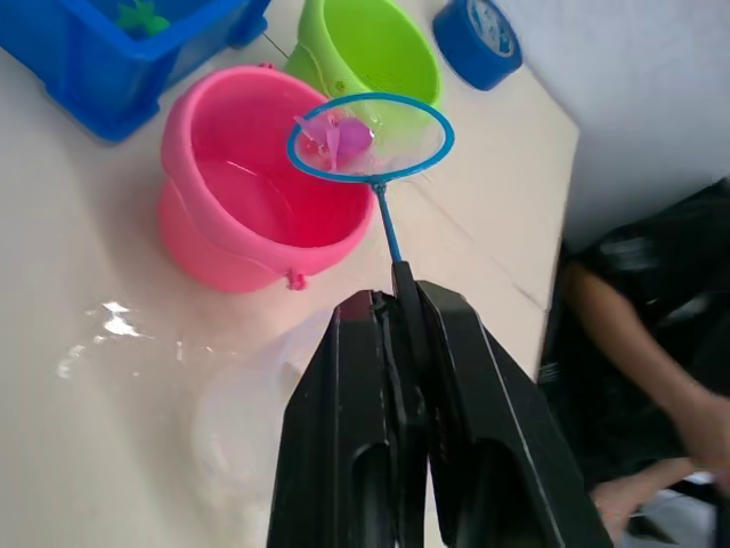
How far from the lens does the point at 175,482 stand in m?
0.223

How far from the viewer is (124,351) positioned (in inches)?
9.25

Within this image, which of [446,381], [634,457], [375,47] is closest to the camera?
[446,381]

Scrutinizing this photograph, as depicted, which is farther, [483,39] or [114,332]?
[483,39]

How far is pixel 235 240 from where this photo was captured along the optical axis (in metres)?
0.197

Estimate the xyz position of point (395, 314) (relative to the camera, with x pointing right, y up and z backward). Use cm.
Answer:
(0.5, -0.8, -8.3)

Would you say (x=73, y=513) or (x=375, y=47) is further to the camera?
(x=375, y=47)

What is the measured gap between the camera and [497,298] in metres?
0.433

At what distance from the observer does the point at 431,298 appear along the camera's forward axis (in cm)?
8.1

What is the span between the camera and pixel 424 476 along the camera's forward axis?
0.215ft

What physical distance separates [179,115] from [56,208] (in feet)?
0.322

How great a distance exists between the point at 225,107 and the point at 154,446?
0.179 metres

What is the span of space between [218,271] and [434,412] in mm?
205

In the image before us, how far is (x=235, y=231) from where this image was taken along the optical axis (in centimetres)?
19.5

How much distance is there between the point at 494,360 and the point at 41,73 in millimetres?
289

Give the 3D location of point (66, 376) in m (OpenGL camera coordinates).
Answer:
(-0.145, -0.051, -0.215)

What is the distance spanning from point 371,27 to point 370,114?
15.4cm

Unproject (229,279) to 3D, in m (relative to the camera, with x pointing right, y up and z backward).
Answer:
(-0.077, -0.005, -0.254)

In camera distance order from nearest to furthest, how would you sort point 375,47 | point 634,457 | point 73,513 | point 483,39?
point 73,513 → point 375,47 → point 483,39 → point 634,457

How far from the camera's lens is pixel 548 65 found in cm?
68.2

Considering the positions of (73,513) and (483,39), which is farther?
(483,39)

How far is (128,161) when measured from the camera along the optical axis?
0.266m
